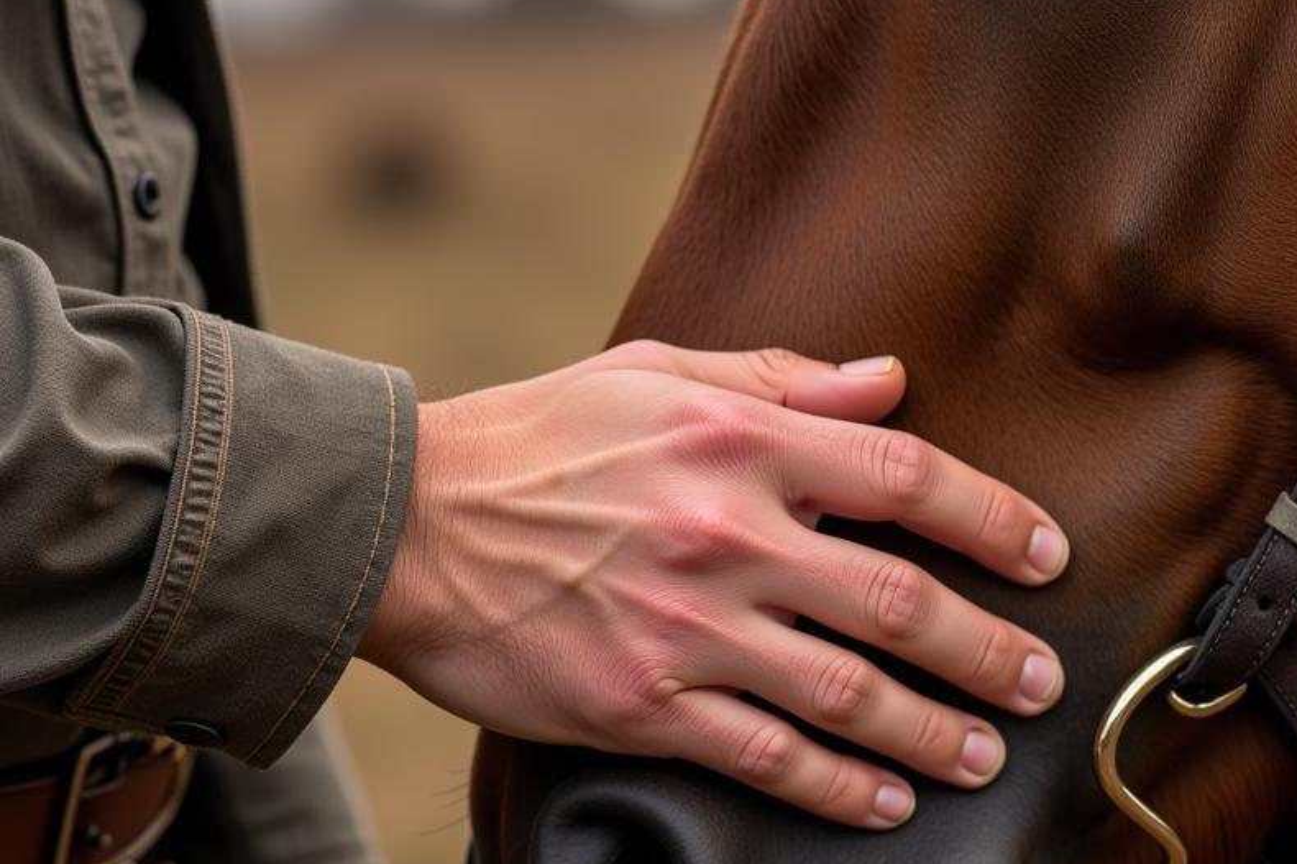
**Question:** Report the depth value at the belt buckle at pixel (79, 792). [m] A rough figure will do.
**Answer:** about 0.98 metres

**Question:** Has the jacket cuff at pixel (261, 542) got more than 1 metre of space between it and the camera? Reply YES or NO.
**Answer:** NO

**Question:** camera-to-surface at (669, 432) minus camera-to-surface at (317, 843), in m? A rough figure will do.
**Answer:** about -0.24 metres

